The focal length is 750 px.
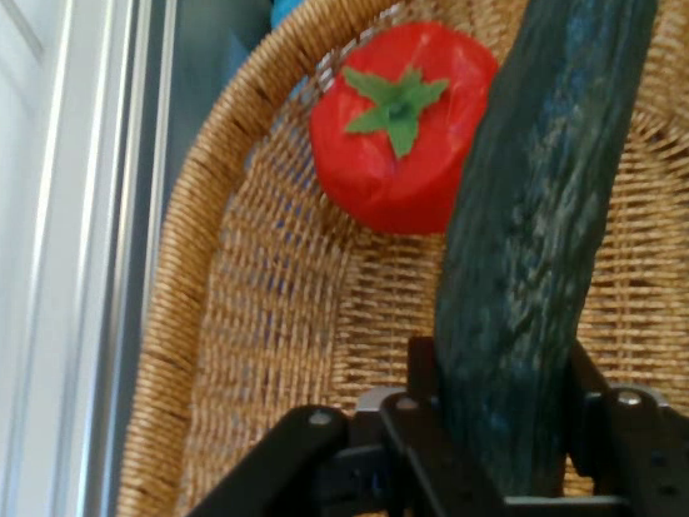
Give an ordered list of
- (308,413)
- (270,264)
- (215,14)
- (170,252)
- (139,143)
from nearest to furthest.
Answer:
(308,413) → (170,252) → (270,264) → (139,143) → (215,14)

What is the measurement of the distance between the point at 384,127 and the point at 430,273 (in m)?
0.074

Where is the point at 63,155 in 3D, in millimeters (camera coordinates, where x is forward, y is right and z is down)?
(407, -150, -55)

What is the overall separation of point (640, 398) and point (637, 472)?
0.086 ft

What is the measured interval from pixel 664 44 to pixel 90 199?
0.277m

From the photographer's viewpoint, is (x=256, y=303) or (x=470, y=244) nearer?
(x=470, y=244)

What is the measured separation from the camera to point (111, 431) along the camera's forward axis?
35.2 centimetres

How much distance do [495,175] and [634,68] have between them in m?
0.032

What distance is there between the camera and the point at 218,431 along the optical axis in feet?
0.922

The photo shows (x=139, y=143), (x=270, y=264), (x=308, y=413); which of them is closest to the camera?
(x=308, y=413)

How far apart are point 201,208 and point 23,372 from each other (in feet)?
0.516

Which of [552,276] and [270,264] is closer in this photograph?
[552,276]

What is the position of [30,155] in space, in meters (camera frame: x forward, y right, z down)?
(0.418, -0.172, -0.056)

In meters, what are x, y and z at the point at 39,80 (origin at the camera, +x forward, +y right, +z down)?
(0.436, -0.174, -0.102)

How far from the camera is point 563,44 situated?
0.140 meters

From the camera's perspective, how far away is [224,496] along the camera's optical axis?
0.111 m

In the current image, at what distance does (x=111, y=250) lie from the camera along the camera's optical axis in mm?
381

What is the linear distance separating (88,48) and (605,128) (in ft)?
1.188

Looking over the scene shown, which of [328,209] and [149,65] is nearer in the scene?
[328,209]

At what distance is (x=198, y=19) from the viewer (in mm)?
528

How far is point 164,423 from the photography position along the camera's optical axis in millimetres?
261

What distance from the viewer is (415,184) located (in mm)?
257

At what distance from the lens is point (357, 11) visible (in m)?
0.282
